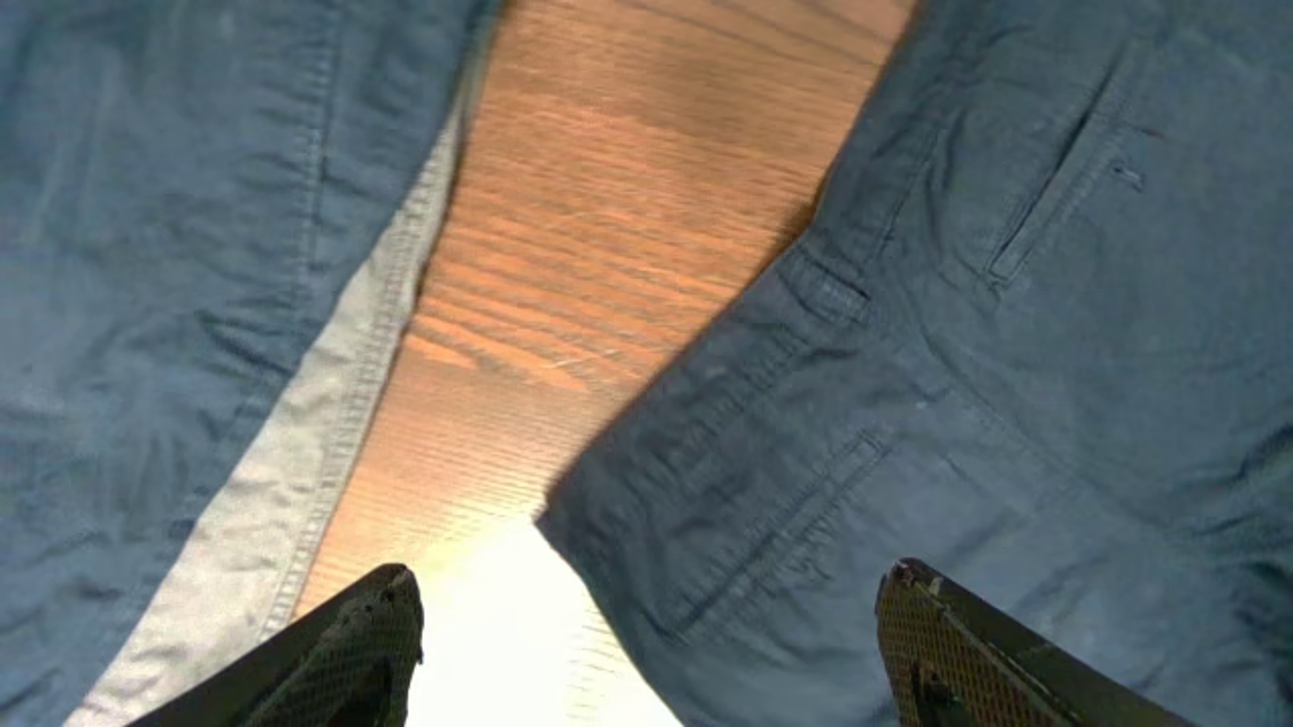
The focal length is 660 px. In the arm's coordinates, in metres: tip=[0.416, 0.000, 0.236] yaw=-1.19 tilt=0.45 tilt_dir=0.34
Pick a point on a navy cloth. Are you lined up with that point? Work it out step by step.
Navy cloth: at (980, 394)
Where the gripper would land: (640, 426)
Offset right in the image ~ 0.174 m
Offset up in the image ~ 0.019 m
Image right, in the arm's axes = (cos(yaw), sin(yaw)) = (cos(-1.19), sin(-1.19)) = (0.372, -0.928)
Image up, in the arm's axes = (-sin(yaw), cos(yaw)) = (0.928, 0.372)
Move = offset right * image right + offset up * image up = 0.174 * (0.372, -0.928) + 0.019 * (0.928, 0.372) = (0.082, -0.154) m
New position = tip + move = (0.416, 0.000) + (0.082, -0.154) = (0.498, -0.154) m
Distance to move = sqrt(0.082**2 + (-0.154)**2) = 0.174 m
Lined up (within 0.02 m)? 0.174 >= 0.02, so no
